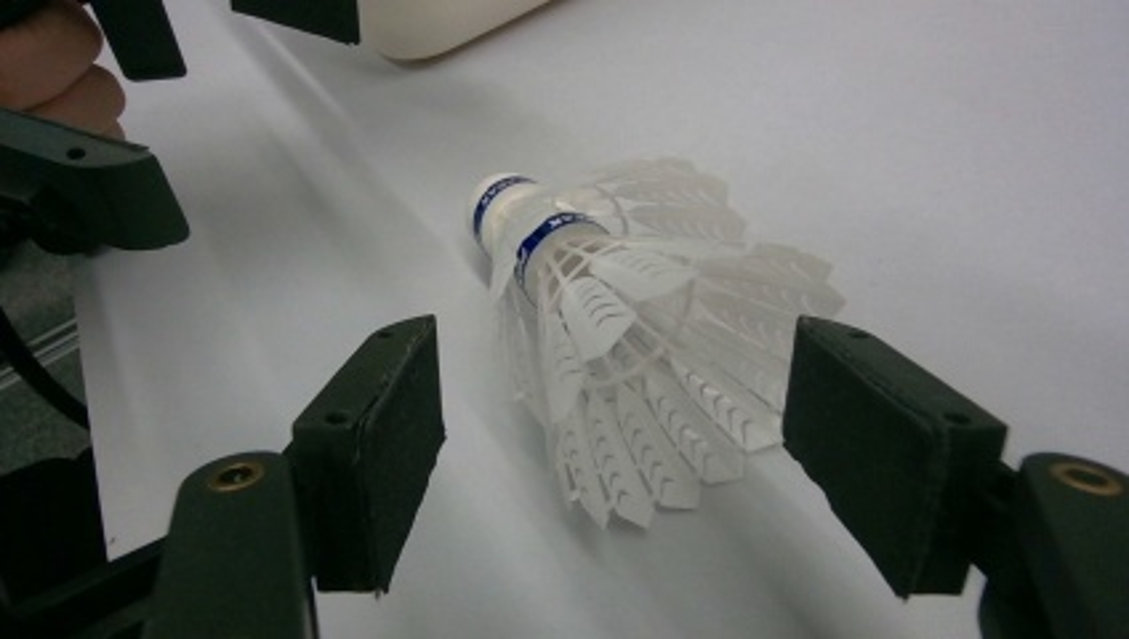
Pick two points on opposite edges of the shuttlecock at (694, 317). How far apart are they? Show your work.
Actual size ~ 8.9 cm
Endpoints: (508, 367), (828, 283)
Size in the image = sqrt((828 - 508)**2 + (367 - 283)**2) = 331 px
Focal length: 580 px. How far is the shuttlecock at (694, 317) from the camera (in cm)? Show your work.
Depth = focal length * actual size / size in the image = 580 * 8.9 / 331 = 15.6 cm
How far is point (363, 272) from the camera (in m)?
0.189
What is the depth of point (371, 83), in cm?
26.7
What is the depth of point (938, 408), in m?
0.067
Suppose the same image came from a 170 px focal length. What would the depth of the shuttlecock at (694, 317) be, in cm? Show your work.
Depth = focal length * actual size / size in the image = 170 * 8.9 / 331 = 4.6 cm
